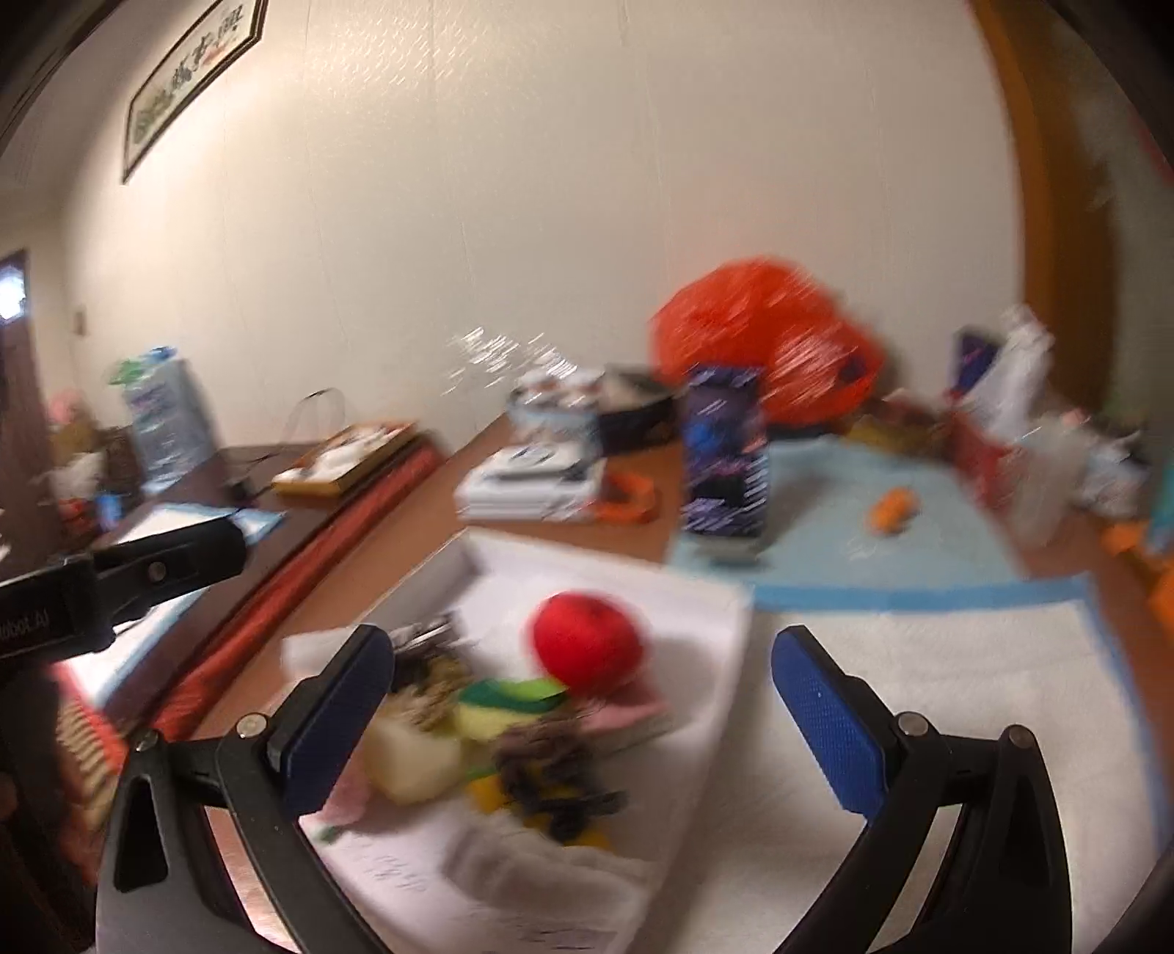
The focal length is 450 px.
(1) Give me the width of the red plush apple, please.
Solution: My estimate is 6.1 cm.
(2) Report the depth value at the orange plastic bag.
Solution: 49.7 cm from the camera.
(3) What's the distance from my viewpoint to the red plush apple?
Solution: That's 21.6 cm.
